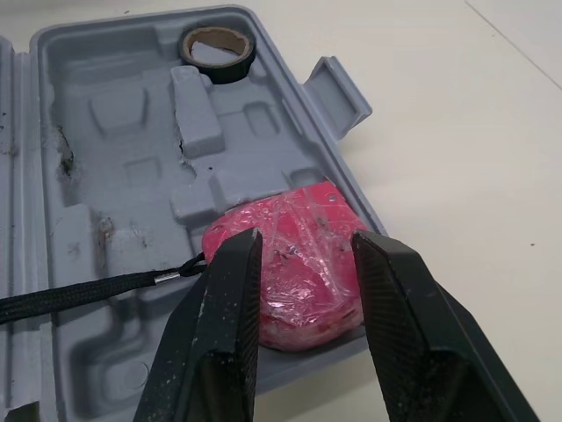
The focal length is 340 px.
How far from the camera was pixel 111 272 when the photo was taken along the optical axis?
129 millimetres

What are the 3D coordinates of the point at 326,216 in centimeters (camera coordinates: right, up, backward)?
(1.8, -0.2, -13.4)

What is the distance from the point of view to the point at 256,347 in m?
0.077

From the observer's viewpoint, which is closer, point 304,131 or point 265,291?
point 265,291

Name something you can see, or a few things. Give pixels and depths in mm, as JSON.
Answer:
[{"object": "tape measure", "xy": [303, 265], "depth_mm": 118}]

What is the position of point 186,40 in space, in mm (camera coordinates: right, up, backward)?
(-52, 95, -193)

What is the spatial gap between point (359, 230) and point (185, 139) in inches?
3.70

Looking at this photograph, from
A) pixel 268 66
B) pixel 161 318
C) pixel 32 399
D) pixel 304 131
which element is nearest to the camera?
pixel 32 399

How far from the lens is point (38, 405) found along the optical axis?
0.099 metres

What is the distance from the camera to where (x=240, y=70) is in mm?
186

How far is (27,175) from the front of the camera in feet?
0.456

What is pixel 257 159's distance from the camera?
0.524ft

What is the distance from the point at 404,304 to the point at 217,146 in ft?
0.387

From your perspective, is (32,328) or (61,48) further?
(61,48)

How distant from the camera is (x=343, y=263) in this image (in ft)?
0.392

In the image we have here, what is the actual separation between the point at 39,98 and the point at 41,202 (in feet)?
0.198

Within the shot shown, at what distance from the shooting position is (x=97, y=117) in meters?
0.169

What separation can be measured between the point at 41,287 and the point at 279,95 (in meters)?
0.135
